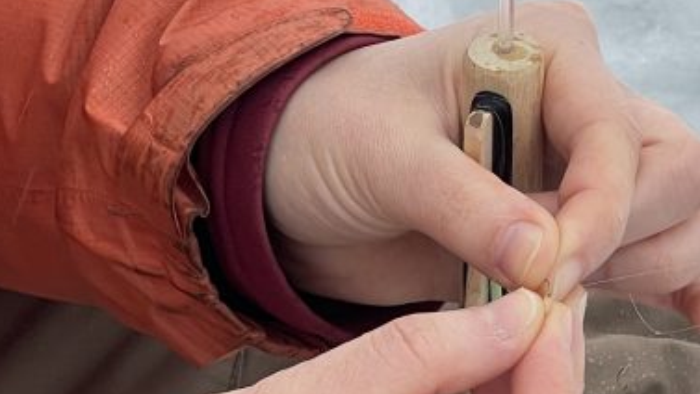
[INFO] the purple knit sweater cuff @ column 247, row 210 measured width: 3.6 inches.
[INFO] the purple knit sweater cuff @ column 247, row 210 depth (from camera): 41.5 inches.
